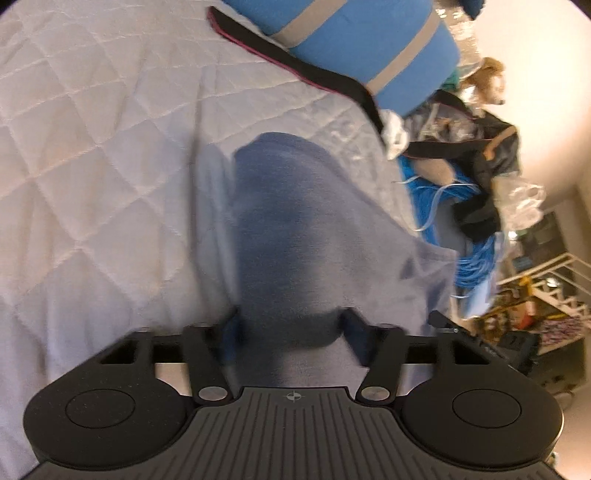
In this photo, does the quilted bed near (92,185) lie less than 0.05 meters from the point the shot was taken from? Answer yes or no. no
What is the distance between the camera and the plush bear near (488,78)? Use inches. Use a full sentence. From the viewpoint of this photo, the plush bear near (488,78) is 26.8 inches away.
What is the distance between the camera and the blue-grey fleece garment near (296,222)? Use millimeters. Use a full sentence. The blue-grey fleece garment near (296,222) is at a depth of 140 millimeters.
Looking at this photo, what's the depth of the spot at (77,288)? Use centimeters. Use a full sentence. Relative to the camera, the spot at (77,288) sits at a depth of 8.8 centimeters.
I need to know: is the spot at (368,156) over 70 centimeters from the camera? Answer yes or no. no
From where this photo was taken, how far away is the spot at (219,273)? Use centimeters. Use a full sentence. The spot at (219,273) lies at roughly 15.0 centimeters from the camera.
